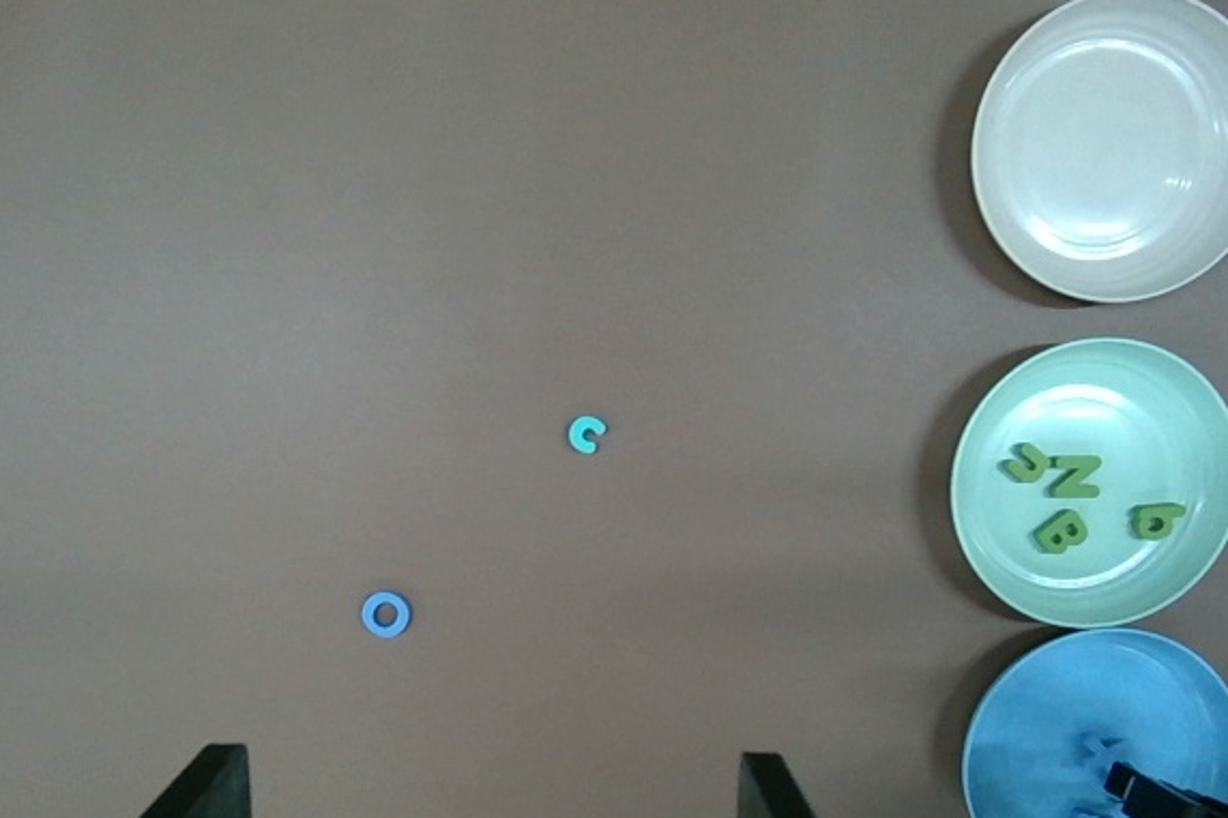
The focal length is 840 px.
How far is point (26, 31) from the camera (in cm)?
55.2
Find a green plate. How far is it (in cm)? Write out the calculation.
Pixel: (1138, 533)
Endpoints: (1089, 340), (1089, 625)
Span in the image = 625 - 340 = 285 px
Actual span ≈ 19.8 cm
Depth = focal length × actual span / span in the image = 840 × 19.8 / 285 = 58.4 cm
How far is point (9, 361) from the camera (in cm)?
57.4
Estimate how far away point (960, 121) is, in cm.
56.1
